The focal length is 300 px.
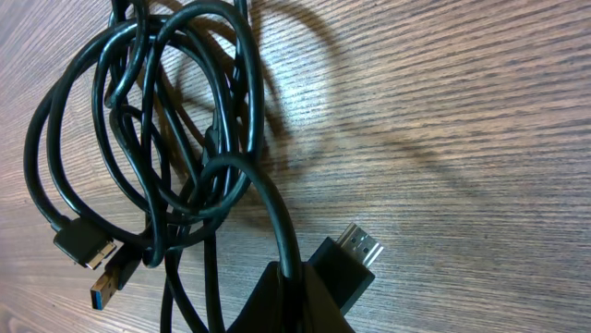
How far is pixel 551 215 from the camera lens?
0.10 metres

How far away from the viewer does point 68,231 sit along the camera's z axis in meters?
0.14

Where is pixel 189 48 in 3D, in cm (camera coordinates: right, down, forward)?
(-4.9, -5.6, 14.3)

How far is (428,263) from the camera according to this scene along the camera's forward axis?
0.13 m

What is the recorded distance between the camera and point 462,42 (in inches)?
3.95

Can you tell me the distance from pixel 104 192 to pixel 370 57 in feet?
0.75

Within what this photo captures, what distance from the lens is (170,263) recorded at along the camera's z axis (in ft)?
0.55

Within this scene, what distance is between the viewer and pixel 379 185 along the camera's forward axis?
0.13 meters

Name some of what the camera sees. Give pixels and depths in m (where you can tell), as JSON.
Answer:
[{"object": "dark stubby plug", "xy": [82, 245], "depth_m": 0.143}, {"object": "wide flat plug", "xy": [355, 252], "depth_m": 0.101}, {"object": "blue-tongued plug", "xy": [104, 289]}]

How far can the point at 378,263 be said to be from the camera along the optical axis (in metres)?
0.14

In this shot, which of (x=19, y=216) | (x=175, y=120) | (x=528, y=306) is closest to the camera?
(x=528, y=306)

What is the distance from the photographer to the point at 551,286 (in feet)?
0.35

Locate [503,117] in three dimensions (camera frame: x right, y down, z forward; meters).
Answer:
(0.072, -0.017, 0.101)

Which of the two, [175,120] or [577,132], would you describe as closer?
[577,132]

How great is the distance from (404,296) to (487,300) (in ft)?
0.11

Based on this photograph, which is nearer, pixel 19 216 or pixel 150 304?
pixel 150 304

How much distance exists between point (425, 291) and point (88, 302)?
0.35m

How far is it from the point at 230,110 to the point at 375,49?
0.07 metres
